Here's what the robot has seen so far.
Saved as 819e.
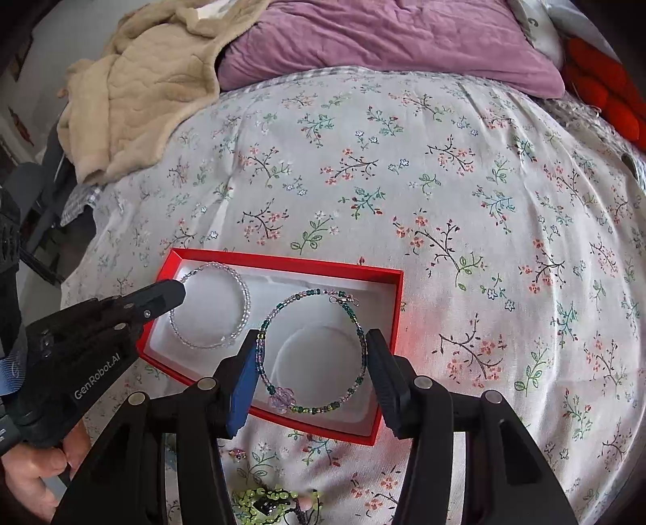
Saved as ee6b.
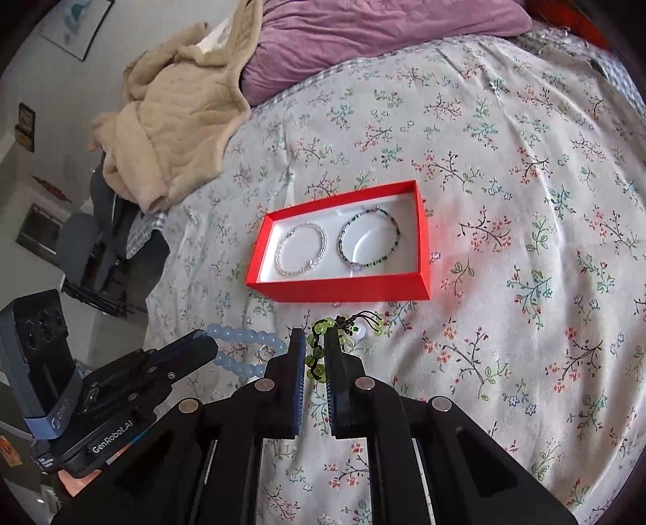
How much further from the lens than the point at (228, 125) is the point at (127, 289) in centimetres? The distance from the camera to the point at (127, 289) exceeds that to the point at (228, 125) by 154.1 cm.
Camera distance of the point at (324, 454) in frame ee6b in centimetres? Measured from the camera, the point at (324, 454) in frame ee6b is 19.1 cm away.
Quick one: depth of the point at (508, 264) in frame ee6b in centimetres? The distance from the camera to the point at (508, 264) in frame ee6b is 16.9 cm.
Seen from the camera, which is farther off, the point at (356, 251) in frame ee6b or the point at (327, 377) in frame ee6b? Depth comparison of the point at (356, 251) in frame ee6b and the point at (327, 377) in frame ee6b: the farther is the point at (356, 251) in frame ee6b.
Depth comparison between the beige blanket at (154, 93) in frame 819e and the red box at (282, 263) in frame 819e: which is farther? In terms of distance to the camera, between the beige blanket at (154, 93) in frame 819e and the red box at (282, 263) in frame 819e the larger belongs to the beige blanket.
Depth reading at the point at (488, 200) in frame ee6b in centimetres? Looking through the camera, the point at (488, 200) in frame ee6b is about 20.3 cm away.
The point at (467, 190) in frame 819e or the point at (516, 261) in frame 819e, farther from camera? Ranking the point at (467, 190) in frame 819e and the point at (516, 261) in frame 819e by depth, the farther comes out as the point at (467, 190) in frame 819e.
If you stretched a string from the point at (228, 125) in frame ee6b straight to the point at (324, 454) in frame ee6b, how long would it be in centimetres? Measured in 3D, the distance from the point at (228, 125) in frame ee6b to the point at (324, 454) in frame ee6b is 70.0 cm.
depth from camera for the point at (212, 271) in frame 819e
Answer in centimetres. The point at (212, 271) in frame 819e is at a depth of 18.1 cm.
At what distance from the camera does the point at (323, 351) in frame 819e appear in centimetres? From where the picture was taken, the point at (323, 351) in frame 819e is about 14.2 cm away.
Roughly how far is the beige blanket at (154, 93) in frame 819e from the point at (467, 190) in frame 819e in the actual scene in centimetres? The vector from the beige blanket at (154, 93) in frame 819e to the point at (467, 190) in frame 819e has a length of 68.7 cm.
